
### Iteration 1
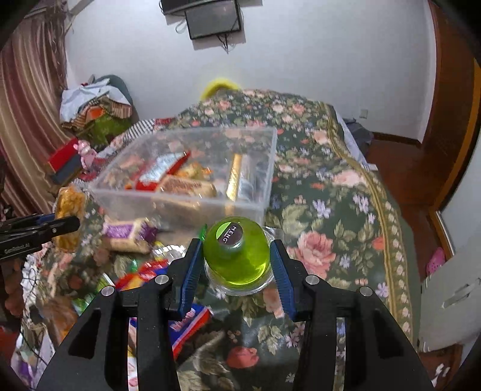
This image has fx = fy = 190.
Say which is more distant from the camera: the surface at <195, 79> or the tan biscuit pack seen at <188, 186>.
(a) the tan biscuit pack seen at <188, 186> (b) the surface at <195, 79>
(b)


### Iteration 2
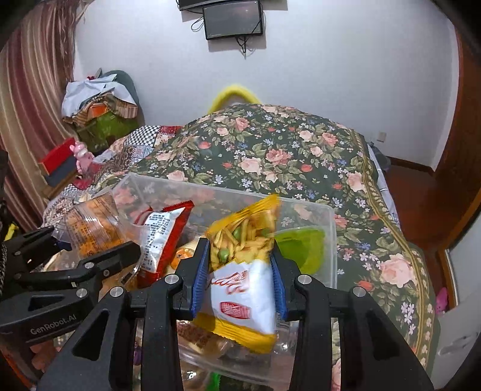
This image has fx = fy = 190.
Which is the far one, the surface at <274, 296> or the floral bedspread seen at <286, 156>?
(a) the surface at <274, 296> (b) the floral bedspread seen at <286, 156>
(b)


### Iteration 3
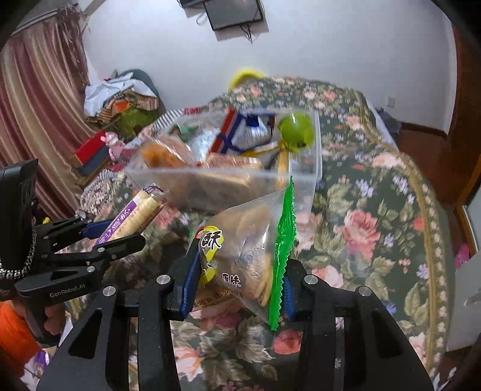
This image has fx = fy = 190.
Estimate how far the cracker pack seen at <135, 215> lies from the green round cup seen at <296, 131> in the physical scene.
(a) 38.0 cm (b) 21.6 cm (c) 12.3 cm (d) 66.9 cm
(b)

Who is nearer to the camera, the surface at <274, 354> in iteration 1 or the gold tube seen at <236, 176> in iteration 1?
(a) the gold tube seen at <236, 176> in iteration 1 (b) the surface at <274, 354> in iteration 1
(b)

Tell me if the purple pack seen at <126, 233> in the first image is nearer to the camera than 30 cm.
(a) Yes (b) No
(a)

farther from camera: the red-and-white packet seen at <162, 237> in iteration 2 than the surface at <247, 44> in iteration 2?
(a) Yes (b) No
(b)

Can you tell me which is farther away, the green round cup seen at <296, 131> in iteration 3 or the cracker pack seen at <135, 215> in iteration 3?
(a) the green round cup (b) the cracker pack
(a)

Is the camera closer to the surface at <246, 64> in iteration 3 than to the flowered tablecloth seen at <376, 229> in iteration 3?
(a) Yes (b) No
(b)

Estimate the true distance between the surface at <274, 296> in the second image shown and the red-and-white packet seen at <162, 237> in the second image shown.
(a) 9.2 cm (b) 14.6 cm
(b)

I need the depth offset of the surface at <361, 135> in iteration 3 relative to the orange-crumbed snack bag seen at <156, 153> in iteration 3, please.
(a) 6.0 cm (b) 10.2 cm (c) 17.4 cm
(c)

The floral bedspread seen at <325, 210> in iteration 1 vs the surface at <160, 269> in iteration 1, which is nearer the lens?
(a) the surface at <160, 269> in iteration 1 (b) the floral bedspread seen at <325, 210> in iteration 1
(a)

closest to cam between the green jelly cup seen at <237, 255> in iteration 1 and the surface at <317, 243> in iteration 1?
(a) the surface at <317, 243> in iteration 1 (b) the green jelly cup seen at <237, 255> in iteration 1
(b)

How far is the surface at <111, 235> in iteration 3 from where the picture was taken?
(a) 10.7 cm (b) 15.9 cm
(b)

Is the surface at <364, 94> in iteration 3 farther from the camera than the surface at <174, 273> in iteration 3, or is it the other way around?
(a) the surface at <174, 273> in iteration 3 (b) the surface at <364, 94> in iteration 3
(b)

